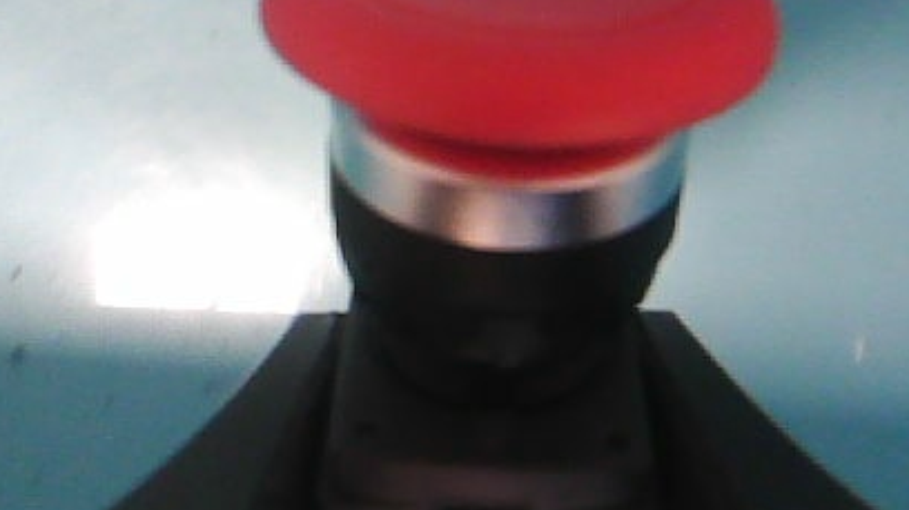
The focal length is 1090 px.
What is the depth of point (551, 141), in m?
0.080
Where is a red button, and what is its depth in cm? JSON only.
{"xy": [520, 18], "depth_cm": 8.0}
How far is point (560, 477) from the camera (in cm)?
9.0
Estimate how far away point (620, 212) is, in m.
0.088
